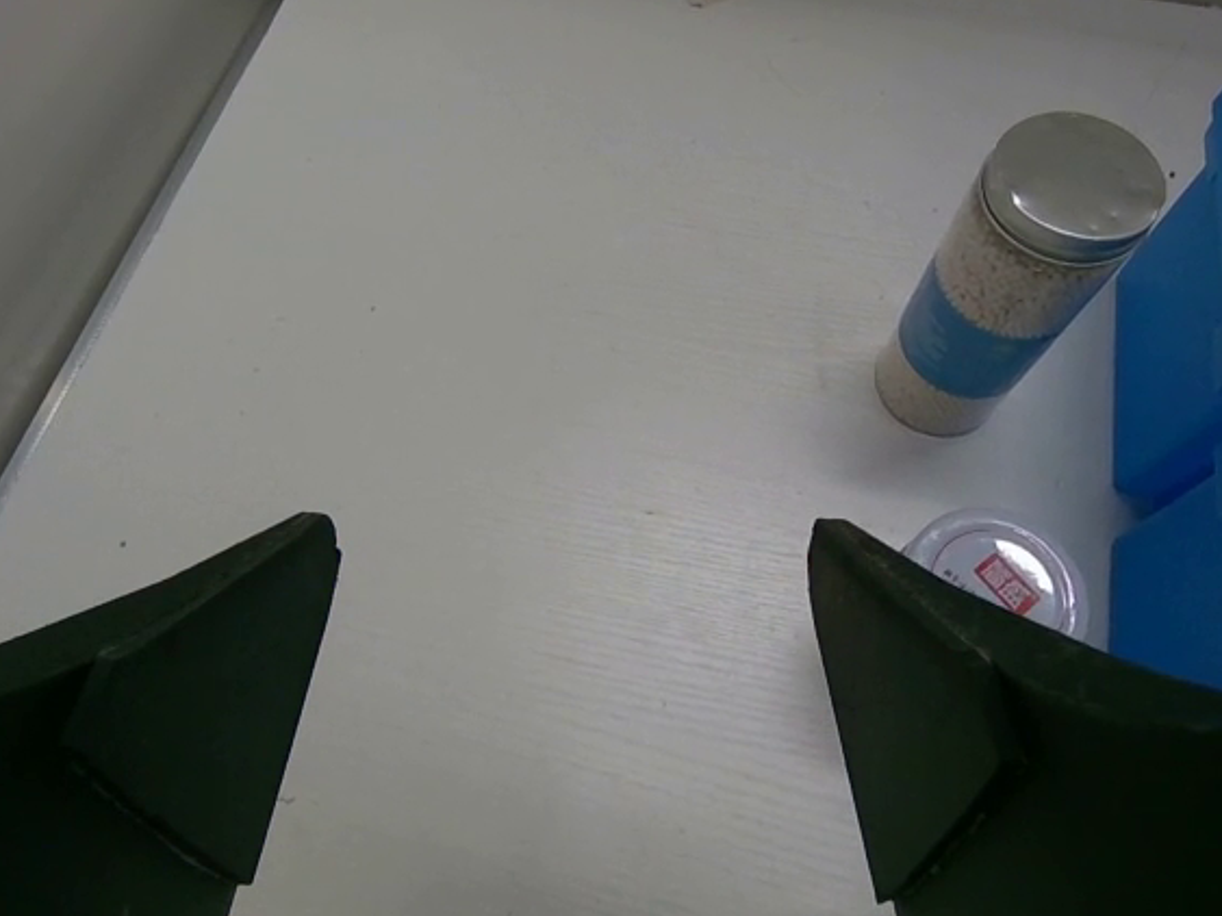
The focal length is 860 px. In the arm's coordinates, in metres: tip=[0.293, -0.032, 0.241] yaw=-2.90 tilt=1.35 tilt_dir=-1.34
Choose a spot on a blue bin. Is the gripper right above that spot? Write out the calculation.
Blue bin: at (1214, 289)
Spot straight below the gripper: (580, 726)
Offset right in the image ≈ 0.251 m
Offset up in the image ≈ 0.151 m
Image right, in the arm's axes = (cos(yaw), sin(yaw)) = (cos(-2.90), sin(-2.90)) = (-0.971, -0.239)
Image up, in the arm's axes = (-sin(yaw), cos(yaw)) = (0.239, -0.971)
Move = offset right × image right + offset up × image up = 0.251 × (-0.971, -0.239) + 0.151 × (0.239, -0.971) = (-0.208, -0.207) m
Goal = tip + move = (0.293, -0.032) + (-0.208, -0.207) = (0.085, -0.239) m
Distance to move = √((-0.208)² + (-0.207)²) = 0.293 m
Lined up (within 0.02 m)? 0.293 ≥ 0.02, so no
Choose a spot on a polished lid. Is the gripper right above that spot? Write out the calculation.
Polished lid: at (1071, 183)
Spot straight below the gripper: (580, 726)
Offset right in the image ≈ 0.164 m
Offset up in the image ≈ 0.153 m
Image right, in the arm's axes = (cos(yaw), sin(yaw)) = (cos(-2.90), sin(-2.90)) = (-0.971, -0.239)
Image up, in the arm's axes = (-sin(yaw), cos(yaw)) = (0.239, -0.971)
Move = offset right × image right + offset up × image up = 0.164 × (-0.971, -0.239) + 0.153 × (0.239, -0.971) = (-0.123, -0.188) m
Goal = tip + move = (0.293, -0.032) + (-0.123, -0.188) = (0.170, -0.220) m
Distance to move = √((-0.123)² + (-0.188)²) = 0.225 m
Lined up (within 0.02 m)? 0.225 ≥ 0.02, so no
